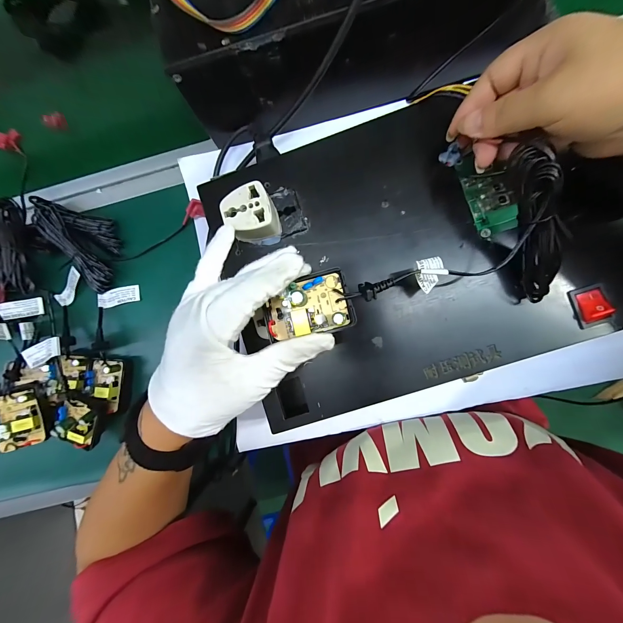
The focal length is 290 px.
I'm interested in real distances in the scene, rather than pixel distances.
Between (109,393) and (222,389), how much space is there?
0.20 metres

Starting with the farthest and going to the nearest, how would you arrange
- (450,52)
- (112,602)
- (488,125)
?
(450,52), (112,602), (488,125)

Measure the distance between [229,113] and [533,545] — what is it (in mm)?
388

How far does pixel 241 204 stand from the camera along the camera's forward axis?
0.716ft

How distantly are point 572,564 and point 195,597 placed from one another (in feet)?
0.75

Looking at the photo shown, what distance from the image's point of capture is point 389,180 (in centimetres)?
24.6

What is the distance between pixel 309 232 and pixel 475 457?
0.731ft

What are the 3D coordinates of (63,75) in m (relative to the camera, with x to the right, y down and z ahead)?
(-0.329, -0.313, 0.379)

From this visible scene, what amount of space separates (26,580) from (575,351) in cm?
91.0

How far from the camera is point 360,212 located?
24.4 centimetres

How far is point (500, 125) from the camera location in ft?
0.59

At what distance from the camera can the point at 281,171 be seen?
0.26m

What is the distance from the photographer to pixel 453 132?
20.6cm

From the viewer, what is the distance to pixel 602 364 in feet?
0.89

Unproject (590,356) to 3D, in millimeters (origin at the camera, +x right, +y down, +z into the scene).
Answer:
(261, 42, 272)

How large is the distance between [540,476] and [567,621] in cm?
7.4

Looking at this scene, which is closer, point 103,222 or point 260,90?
point 260,90

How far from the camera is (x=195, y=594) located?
0.668ft

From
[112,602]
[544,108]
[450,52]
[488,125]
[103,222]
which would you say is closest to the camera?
[544,108]

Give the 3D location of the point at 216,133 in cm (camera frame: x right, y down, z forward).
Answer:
(-9.4, -17.7, 28.5)

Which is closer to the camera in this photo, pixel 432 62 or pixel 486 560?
pixel 486 560

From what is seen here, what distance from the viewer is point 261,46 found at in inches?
8.37

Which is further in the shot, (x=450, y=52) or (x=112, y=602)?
(x=450, y=52)
